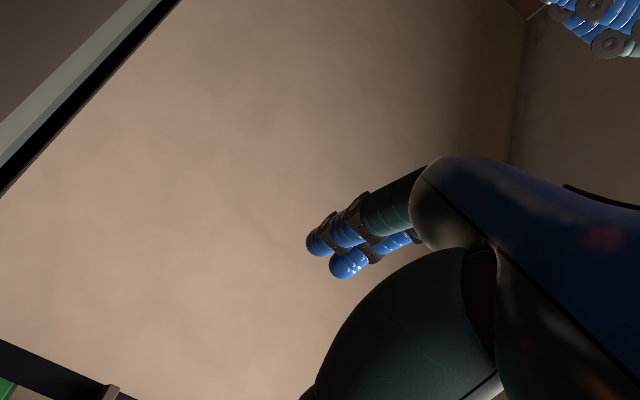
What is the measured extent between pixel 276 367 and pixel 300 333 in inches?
8.30

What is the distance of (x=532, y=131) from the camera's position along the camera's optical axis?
3643 millimetres

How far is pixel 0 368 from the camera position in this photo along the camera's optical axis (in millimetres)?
1166

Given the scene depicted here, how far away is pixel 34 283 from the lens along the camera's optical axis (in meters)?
1.838

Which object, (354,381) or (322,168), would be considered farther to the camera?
(322,168)

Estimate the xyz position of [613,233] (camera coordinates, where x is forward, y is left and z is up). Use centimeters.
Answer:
(6.6, -4.3, -0.5)

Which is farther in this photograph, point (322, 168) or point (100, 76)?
point (322, 168)

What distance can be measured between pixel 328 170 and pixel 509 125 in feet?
6.687

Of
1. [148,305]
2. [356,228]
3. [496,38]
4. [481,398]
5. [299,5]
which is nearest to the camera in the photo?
[481,398]

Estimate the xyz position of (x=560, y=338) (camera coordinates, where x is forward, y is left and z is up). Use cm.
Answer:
(6.0, -3.2, -1.9)

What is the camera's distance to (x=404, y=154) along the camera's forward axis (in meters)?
3.165

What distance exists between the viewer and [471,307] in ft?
0.263

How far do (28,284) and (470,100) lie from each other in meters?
3.365

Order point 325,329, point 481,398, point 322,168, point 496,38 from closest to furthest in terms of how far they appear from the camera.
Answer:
1. point 481,398
2. point 325,329
3. point 322,168
4. point 496,38

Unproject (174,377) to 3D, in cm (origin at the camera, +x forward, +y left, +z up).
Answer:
(196.2, 63.8, -77.8)

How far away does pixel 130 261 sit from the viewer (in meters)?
2.045

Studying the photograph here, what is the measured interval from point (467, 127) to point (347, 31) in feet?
4.041

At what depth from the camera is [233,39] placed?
9.169 feet

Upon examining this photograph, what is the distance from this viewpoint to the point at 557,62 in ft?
12.736

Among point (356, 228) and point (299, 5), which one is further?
point (299, 5)

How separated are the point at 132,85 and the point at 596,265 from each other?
8.491 ft

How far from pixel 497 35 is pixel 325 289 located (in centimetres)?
333.5

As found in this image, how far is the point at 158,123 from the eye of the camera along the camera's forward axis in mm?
2352
